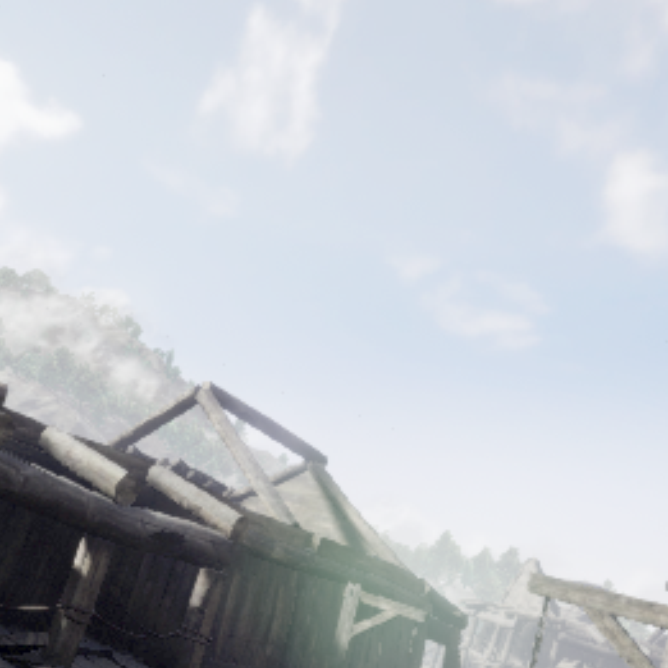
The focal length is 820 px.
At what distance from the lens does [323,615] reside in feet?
58.0

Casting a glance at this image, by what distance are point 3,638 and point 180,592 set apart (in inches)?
234

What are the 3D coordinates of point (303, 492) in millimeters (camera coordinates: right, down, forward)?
(-1105, 4770, 24076)

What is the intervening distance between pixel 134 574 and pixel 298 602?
4590 millimetres

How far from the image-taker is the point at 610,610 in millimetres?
7627

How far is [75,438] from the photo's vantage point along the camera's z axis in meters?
12.8

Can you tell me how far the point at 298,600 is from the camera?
668 inches

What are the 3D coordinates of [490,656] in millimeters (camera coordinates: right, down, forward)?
(8183, 18247, 47375)

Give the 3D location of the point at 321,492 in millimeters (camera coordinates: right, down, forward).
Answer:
(-577, 4685, 23732)

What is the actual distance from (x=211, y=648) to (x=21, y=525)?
5.04 m

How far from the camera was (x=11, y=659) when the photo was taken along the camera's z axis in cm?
924

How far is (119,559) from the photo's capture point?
13.4m

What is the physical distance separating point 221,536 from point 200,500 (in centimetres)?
85

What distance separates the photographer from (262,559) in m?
16.3

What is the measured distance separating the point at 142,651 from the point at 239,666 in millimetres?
2558

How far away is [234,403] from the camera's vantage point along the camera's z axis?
22053 mm

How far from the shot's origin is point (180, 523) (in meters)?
11.7
